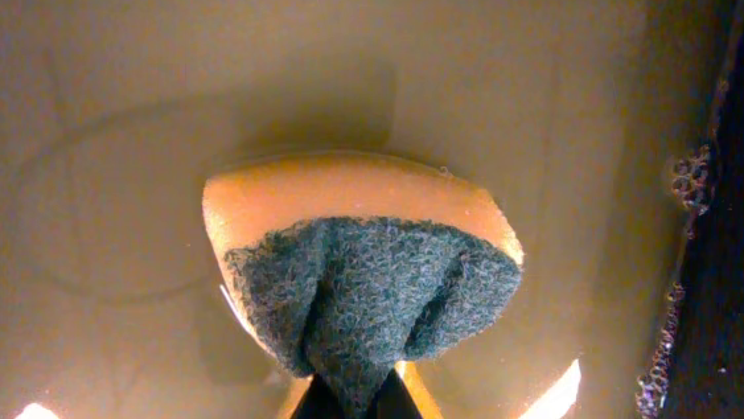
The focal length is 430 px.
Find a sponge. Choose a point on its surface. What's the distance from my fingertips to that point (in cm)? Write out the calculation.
Where the fingertips would meet: at (356, 376), depth: about 9.5 cm
Sponge: at (366, 247), depth: about 7.0 cm
Forward = object depth - fingertip depth = 7.0 - 9.5 = -2.5 cm
Right of the fingertips: about 0.2 cm
Down from the fingertips: about -3.0 cm
Distance = sqrt(forward^2 + right^2 + down^2) = sqrt((-2.5)^2 + 0.2^2 + (-3.0)^2) = 3.9 cm
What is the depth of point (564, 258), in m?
0.10
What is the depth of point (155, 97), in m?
0.08
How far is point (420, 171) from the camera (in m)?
0.08
